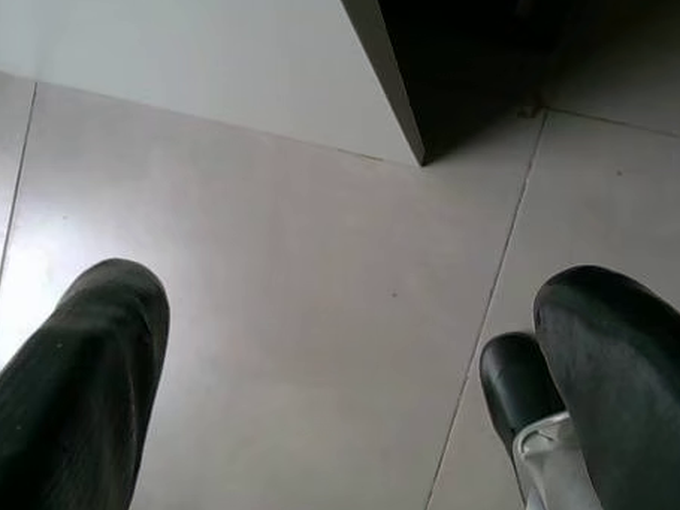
Of the surface at x=670, y=486 and the surface at x=473, y=163, the one sitting further away is the surface at x=473, y=163.
From the viewpoint of this photo, the surface at x=69, y=301 is 8.3 cm away.
The camera is separated from the surface at x=405, y=211 by 65.9 cm.
The surface at x=242, y=198 sits 69.1 cm from the camera.
The surface at x=242, y=198 lies at a distance from the surface at x=405, y=211 of about 18.5 cm.
The distance between the camera and the surface at x=329, y=380 comes out to 68.7 cm.
